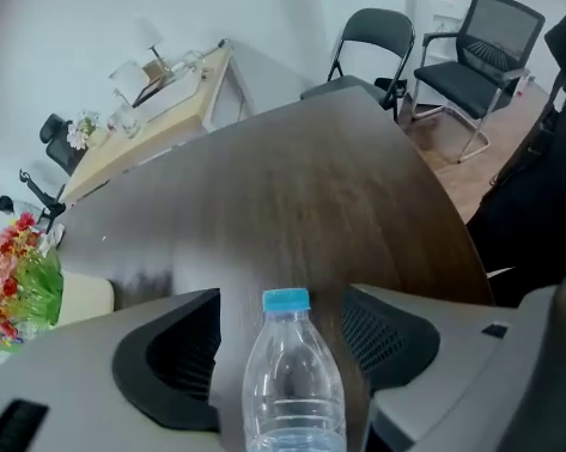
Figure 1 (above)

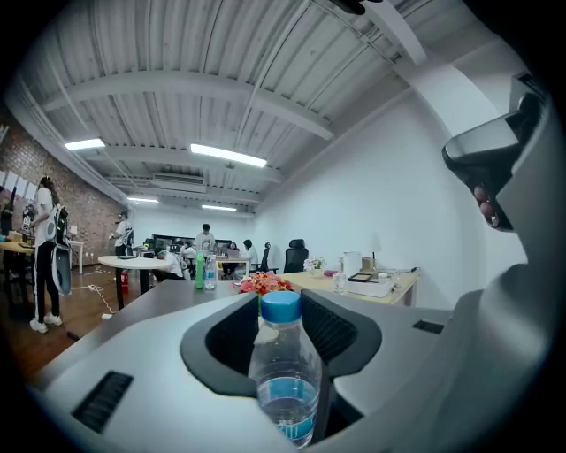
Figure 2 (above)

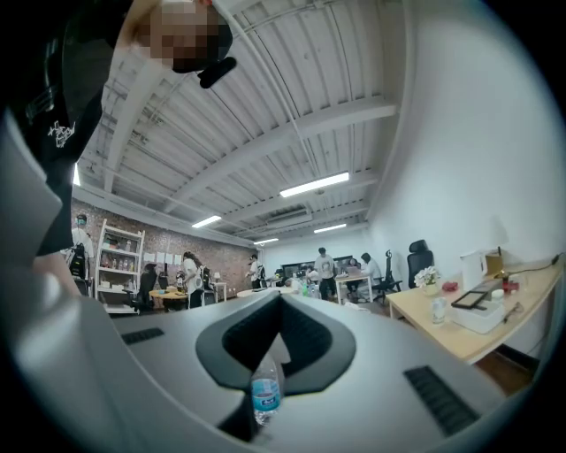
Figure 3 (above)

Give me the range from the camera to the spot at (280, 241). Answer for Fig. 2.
347.9 centimetres
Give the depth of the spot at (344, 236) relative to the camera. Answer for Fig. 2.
179.6 centimetres
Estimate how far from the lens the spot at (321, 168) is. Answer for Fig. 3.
269.5 centimetres
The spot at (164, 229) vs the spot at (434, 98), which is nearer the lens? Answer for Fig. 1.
the spot at (164, 229)
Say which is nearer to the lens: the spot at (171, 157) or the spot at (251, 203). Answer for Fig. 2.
the spot at (171, 157)
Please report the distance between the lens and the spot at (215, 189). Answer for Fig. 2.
424.2 centimetres
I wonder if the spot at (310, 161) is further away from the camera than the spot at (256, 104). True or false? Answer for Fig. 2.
true
